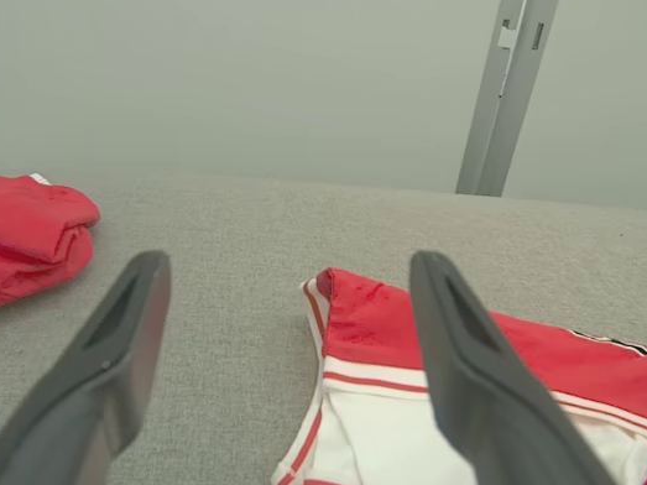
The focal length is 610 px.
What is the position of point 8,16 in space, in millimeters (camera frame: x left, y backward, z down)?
(412, -747, -297)

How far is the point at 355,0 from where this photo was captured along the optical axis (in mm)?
790

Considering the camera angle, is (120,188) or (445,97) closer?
(120,188)

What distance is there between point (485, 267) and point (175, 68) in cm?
54.2

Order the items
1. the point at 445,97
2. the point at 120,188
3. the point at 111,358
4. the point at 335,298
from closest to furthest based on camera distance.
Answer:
the point at 111,358 < the point at 335,298 < the point at 120,188 < the point at 445,97

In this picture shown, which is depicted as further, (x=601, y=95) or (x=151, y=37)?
(x=601, y=95)

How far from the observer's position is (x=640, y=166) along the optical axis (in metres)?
0.94

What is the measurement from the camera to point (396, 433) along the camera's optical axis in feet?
0.91

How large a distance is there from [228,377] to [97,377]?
0.791 feet

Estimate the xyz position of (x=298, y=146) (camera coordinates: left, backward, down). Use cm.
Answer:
(3.6, -87.3, -13.9)

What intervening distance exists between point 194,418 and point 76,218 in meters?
0.16

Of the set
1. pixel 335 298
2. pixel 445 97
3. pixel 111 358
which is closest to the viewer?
pixel 111 358

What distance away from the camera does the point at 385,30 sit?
0.81 meters

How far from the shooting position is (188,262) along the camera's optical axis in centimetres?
39.9

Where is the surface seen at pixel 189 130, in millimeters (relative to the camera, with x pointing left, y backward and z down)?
(189, -844, -160)

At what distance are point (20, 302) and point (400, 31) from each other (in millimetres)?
635

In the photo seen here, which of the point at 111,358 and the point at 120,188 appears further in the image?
the point at 120,188

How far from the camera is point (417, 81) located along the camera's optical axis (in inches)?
33.36

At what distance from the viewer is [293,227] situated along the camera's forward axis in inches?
18.37

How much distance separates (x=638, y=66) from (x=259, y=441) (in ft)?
2.69

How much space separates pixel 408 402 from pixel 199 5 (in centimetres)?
64.4

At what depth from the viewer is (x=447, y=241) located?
0.47 m

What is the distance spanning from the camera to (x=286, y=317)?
1.179 feet
